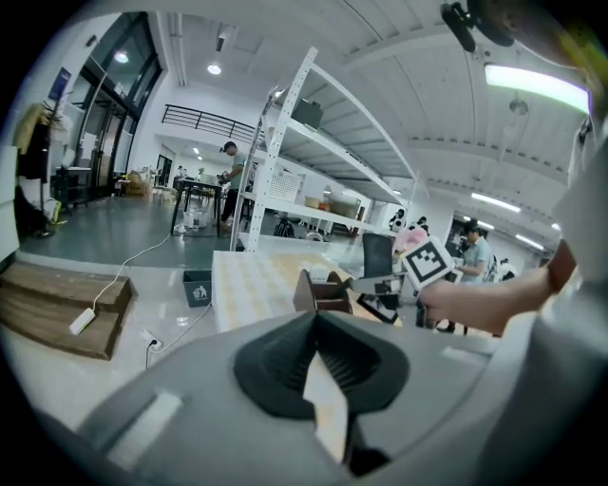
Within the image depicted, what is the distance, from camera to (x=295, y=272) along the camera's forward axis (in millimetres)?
608

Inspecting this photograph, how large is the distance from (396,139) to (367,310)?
291.1 cm

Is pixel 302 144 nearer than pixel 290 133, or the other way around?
pixel 290 133

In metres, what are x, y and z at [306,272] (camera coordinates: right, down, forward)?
(-0.012, 0.084, 0.367)

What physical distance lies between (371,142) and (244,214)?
3.439 metres

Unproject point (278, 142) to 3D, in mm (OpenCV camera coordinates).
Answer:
(-154, -469, 599)

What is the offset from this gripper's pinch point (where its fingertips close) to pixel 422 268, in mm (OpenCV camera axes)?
(170, -9, 85)

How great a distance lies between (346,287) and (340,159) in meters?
0.972

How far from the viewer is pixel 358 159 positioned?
1745 mm

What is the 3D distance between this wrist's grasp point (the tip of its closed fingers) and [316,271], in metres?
0.265

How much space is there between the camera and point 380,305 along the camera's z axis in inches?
17.47

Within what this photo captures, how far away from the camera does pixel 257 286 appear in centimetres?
44.2

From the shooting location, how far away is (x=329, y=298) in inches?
13.30

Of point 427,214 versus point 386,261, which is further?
point 427,214

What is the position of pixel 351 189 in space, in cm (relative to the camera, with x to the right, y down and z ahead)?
(56.7, -71.4, 188.6)

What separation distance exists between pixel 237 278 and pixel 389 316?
52.1cm

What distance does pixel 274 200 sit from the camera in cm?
69.8

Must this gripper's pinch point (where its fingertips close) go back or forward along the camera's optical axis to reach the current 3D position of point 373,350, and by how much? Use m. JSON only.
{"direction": "back", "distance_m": 0.058}

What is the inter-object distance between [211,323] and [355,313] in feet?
3.864

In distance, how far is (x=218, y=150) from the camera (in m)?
4.173

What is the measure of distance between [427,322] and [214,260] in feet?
2.203

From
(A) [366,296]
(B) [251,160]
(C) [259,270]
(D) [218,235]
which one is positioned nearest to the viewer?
(A) [366,296]

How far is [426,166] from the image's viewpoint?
9.142 feet

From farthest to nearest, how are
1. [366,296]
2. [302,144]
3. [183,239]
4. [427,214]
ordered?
[427,214] → [183,239] → [302,144] → [366,296]

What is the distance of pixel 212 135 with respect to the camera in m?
3.812

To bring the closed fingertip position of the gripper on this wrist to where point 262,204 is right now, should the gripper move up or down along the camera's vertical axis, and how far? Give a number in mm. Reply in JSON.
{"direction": "up", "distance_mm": 231}

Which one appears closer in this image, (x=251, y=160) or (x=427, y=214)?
(x=251, y=160)
